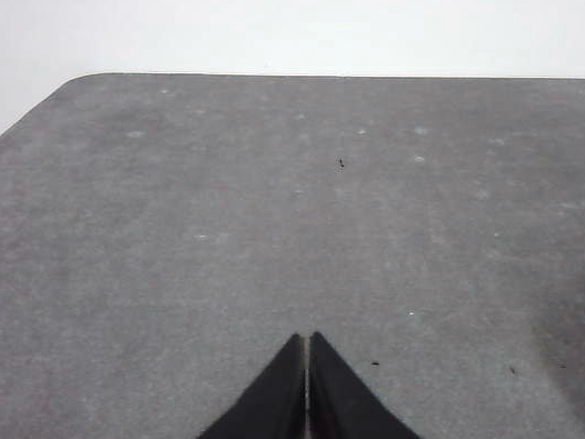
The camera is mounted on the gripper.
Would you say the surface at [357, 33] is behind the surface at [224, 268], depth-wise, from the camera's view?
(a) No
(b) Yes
b

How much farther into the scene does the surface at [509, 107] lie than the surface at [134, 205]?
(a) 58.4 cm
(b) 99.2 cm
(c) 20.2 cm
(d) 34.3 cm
c

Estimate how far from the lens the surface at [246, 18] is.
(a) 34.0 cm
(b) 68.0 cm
b

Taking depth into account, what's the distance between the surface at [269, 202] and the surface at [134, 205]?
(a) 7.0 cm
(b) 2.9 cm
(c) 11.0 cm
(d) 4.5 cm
c

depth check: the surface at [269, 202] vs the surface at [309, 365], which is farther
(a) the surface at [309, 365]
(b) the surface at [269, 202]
b

